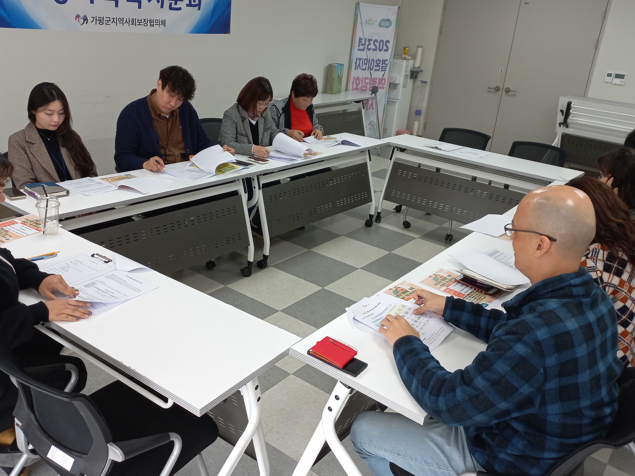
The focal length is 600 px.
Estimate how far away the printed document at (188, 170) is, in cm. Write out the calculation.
Edge pixels: (166, 165), (213, 176)
Real size across the line of sight ~ 28.4 cm
Size in pixels = sqrt((213 - 166)**2 + (176 - 165)**2) = 48 px
Distance = focal length * real size / size in pixels = 600 * 28.4 / 48 = 355.0 cm
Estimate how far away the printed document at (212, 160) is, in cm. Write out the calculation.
Edge pixels: (190, 160), (234, 158)
Real size across the line of sight ~ 27.1 cm
Size in pixels = sqrt((234 - 190)**2 + (160 - 158)**2) = 44 px
Distance = focal length * real size / size in pixels = 600 * 27.1 / 44 = 369.5 cm
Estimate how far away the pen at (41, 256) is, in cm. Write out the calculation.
Edge pixels: (27, 260), (58, 252)
Real size across the line of sight ~ 12.1 cm
Size in pixels = sqrt((58 - 27)**2 + (260 - 252)**2) = 32 px
Distance = focal length * real size / size in pixels = 600 * 12.1 / 32 = 226.9 cm
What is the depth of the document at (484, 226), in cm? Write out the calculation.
Edge pixels: (462, 227), (511, 218)
Real size across the line of sight ~ 25.4 cm
Size in pixels = sqrt((511 - 462)**2 + (227 - 218)**2) = 50 px
Distance = focal length * real size / size in pixels = 600 * 25.4 / 50 = 304.8 cm
